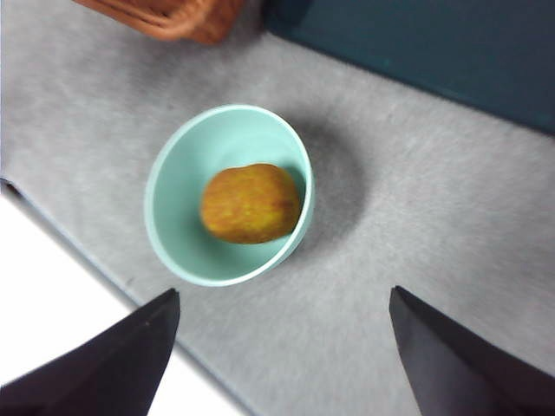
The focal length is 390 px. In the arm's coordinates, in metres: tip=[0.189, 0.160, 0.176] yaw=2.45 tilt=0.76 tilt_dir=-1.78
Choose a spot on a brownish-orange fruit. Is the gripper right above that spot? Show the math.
Brownish-orange fruit: pixel (249, 205)
Spot straight below the gripper: (376, 313)
Error right in the image ≈ -0.070 m
Error up in the image ≈ 0.066 m
Image right, in the arm's axes = (cos(yaw), sin(yaw)) = (cos(2.45), sin(2.45)) = (-0.770, 0.638)
Image up, in the arm's axes = (-sin(yaw), cos(yaw)) = (-0.638, -0.770)
Move = error right × image right + error up × image up = -0.070 × (-0.770, 0.638) + 0.066 × (-0.638, -0.770) = (0.012, -0.095) m
Target = tip + move = (0.189, 0.160) + (0.012, -0.095) = (0.201, 0.065) m
Length of the move = √(0.012² + (-0.095)²) = 0.096 m
Lined up (within 0.02 m)? 0.096 ≥ 0.02, so no
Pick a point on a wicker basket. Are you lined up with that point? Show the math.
Wicker basket: pixel (201, 21)
Spot straight below the gripper: (376, 313)
Error right in the image ≈ -0.107 m
Error up in the image ≈ 0.211 m
Image right, in the arm's axes = (cos(yaw), sin(yaw)) = (cos(2.45), sin(2.45)) = (-0.770, 0.638)
Image up, in the arm's axes = (-sin(yaw), cos(yaw)) = (-0.638, -0.770)
Move = error right × image right + error up × image up = -0.107 × (-0.770, 0.638) + 0.211 × (-0.638, -0.770) = (-0.052, -0.231) m
Target = tip + move = (0.189, 0.160) + (-0.052, -0.231) = (0.137, -0.071) m
Length of the move = √((-0.052)² + (-0.231)²) = 0.237 m
Lined up (within 0.02 m)? 0.237 ≥ 0.02, so no
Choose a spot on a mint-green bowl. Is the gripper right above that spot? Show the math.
Mint-green bowl: pixel (238, 134)
Spot straight below the gripper: (376, 313)
Error right in the image ≈ -0.088 m
Error up in the image ≈ 0.127 m
Image right, in the arm's axes = (cos(yaw), sin(yaw)) = (cos(2.45), sin(2.45)) = (-0.770, 0.638)
Image up, in the arm's axes = (-sin(yaw), cos(yaw)) = (-0.638, -0.770)
Move = error right × image right + error up × image up = -0.088 × (-0.770, 0.638) + 0.127 × (-0.638, -0.770) = (-0.013, -0.154) m
Target = tip + move = (0.189, 0.160) + (-0.013, -0.154) = (0.176, 0.006) m
Length of the move = √((-0.013)² + (-0.154)²) = 0.155 m
Lined up (within 0.02 m)? 0.155 ≥ 0.02, so no
